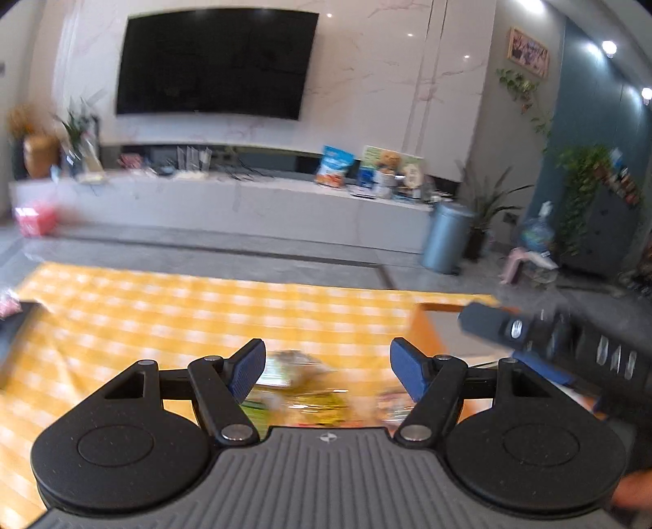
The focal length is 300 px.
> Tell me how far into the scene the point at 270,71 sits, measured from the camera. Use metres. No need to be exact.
1.4
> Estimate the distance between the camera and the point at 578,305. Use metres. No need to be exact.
1.7
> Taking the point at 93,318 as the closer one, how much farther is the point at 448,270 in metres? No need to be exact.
1.3
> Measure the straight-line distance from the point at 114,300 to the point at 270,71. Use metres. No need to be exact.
1.5
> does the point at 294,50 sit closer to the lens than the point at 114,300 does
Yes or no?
no
